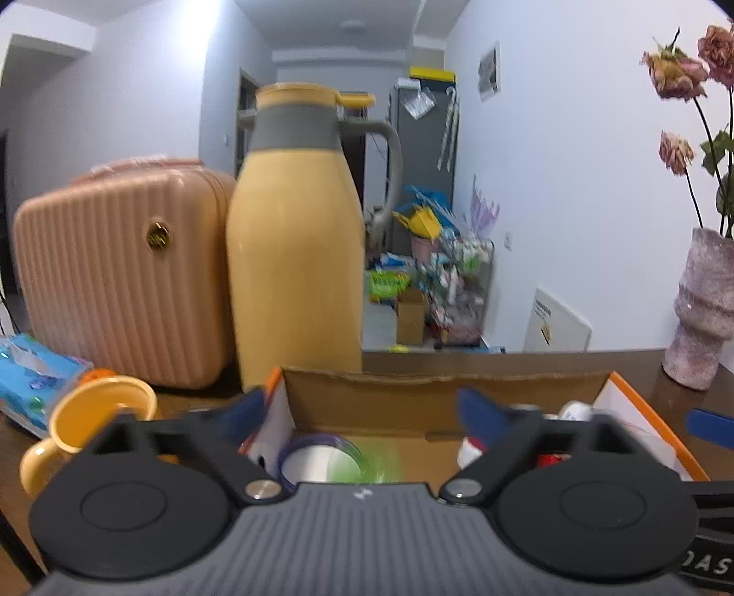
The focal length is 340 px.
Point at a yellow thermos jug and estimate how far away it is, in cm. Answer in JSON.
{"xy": [294, 222], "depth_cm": 28.2}
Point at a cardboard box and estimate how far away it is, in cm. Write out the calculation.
Location: (411, 307)
Endpoints: (397, 316), (425, 316)
Size in the image = 425 - 397 = 28 px
Actual size ≈ 17.0 cm
Depth = focal length * actual size / size in the image = 340 * 17.0 / 28 = 206.4 cm
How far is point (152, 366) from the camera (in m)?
0.319
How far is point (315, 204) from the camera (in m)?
0.286
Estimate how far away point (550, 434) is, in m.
0.082
